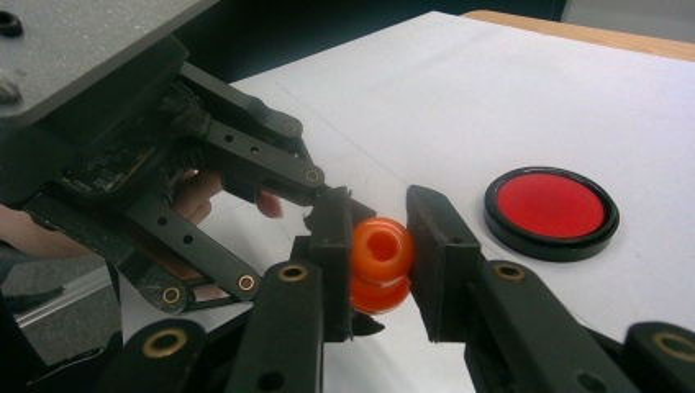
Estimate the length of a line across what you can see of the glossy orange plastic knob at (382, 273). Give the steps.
Actual size ≈ 2.5 cm
Edge pixels: (382, 218), (382, 311)
Apparent size = 311 − 218 = 93 px
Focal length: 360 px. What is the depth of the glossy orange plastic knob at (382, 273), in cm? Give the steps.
Depth = focal length × actual size / apparent size = 360 × 2.5 / 93 = 9.7 cm
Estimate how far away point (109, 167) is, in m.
0.11
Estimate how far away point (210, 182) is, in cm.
17.5
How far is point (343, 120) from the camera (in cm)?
34.4
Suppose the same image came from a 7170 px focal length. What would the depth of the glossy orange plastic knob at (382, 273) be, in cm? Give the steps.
Depth = focal length × actual size / apparent size = 7170 × 2.5 / 93 = 192.7 cm
